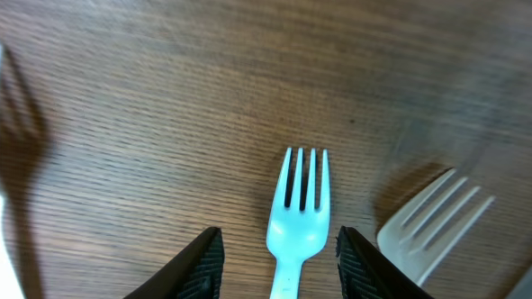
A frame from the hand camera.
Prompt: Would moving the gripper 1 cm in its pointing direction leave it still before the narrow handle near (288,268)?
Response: yes

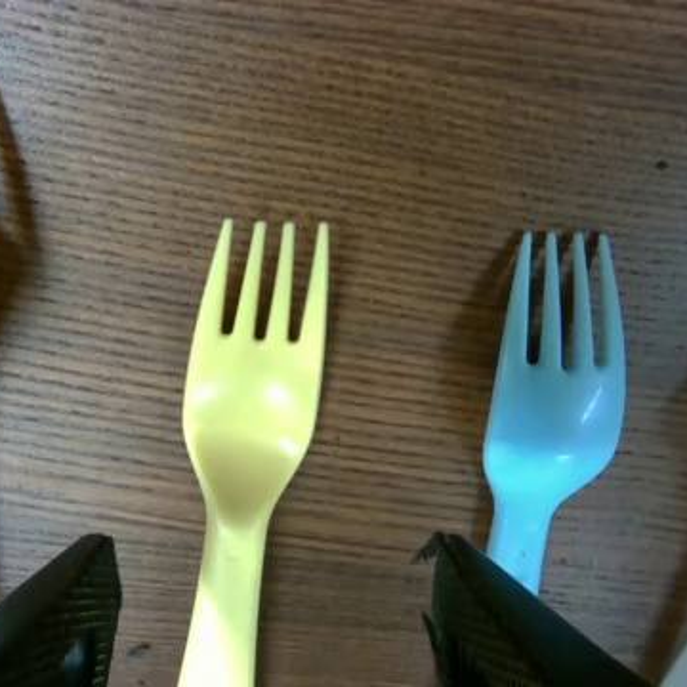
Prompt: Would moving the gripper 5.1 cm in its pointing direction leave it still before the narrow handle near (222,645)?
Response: no

